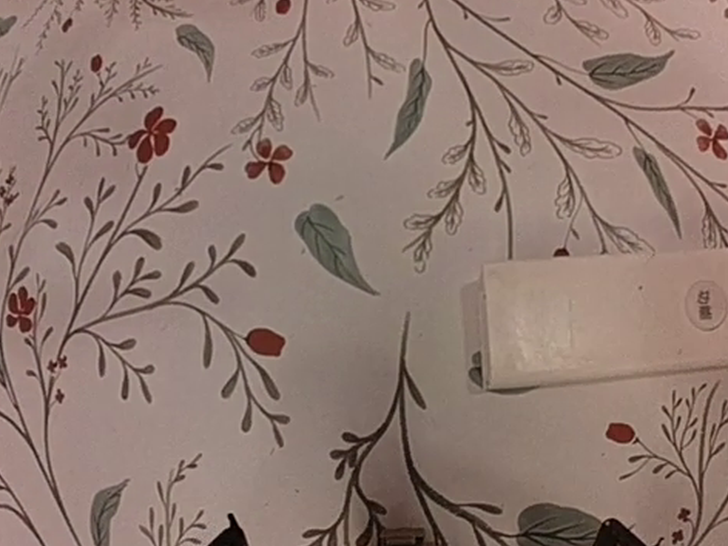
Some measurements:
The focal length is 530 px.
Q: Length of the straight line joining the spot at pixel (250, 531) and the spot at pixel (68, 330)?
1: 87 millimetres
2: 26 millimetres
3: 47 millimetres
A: 1
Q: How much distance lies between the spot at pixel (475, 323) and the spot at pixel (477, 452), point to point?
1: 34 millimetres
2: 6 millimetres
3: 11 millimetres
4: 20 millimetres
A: 1
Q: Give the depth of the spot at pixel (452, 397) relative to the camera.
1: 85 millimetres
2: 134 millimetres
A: 2
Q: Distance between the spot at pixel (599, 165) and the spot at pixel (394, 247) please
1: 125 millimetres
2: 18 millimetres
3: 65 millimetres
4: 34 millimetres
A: 3
